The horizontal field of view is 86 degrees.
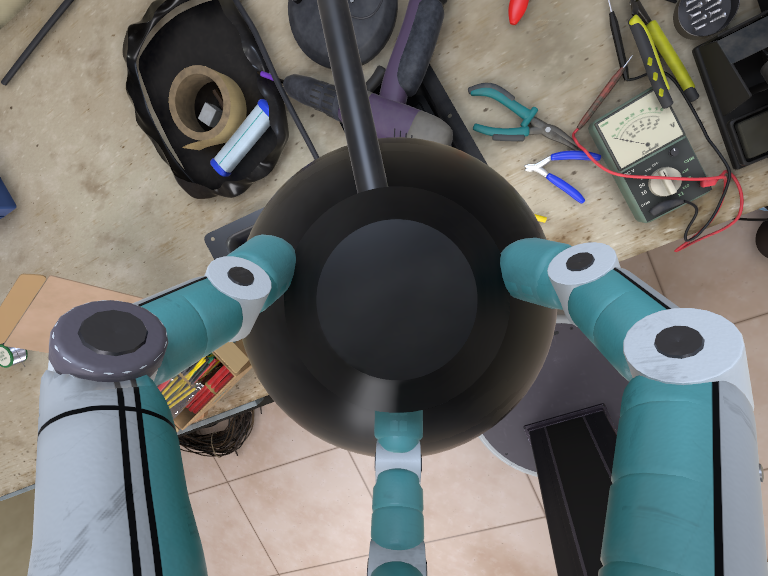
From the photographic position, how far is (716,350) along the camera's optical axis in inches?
2.25

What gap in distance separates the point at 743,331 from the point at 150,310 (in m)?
1.62

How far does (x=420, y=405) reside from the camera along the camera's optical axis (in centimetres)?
10.2

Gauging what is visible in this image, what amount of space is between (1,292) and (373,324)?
115.1 cm

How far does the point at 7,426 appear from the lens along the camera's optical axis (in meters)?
0.99

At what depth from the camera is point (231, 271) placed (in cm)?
8.6

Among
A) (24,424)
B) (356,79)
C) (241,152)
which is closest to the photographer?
(356,79)

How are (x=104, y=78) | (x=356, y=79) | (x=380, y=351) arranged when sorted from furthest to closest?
1. (x=104, y=78)
2. (x=356, y=79)
3. (x=380, y=351)

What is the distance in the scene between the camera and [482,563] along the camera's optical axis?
63.84 inches

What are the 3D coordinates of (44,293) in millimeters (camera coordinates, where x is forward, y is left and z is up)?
(574, 475, -8)

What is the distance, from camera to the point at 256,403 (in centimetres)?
81.2

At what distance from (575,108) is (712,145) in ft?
0.59

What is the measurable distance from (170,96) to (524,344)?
71.4 centimetres

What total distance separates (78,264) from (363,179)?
93.0 cm

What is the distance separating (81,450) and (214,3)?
2.622ft

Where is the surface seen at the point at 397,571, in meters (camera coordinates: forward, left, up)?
(0.100, -0.003, -0.069)

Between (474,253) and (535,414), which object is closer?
(474,253)

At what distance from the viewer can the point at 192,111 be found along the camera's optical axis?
695mm

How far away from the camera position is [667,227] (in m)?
0.58

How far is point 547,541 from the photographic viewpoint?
60.49 inches

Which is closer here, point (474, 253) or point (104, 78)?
point (474, 253)

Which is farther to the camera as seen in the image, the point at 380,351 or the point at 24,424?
the point at 24,424

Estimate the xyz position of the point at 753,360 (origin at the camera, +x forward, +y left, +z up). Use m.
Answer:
(1.245, -1.121, -0.220)
